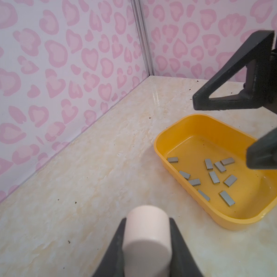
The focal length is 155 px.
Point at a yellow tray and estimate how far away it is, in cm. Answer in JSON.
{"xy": [242, 221], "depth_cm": 21.8}
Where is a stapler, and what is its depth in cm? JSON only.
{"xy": [147, 239], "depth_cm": 6.2}
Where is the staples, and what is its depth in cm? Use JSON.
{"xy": [214, 177], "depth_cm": 33.5}
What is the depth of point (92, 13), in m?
0.55
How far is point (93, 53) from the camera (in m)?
0.58
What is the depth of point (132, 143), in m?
0.48
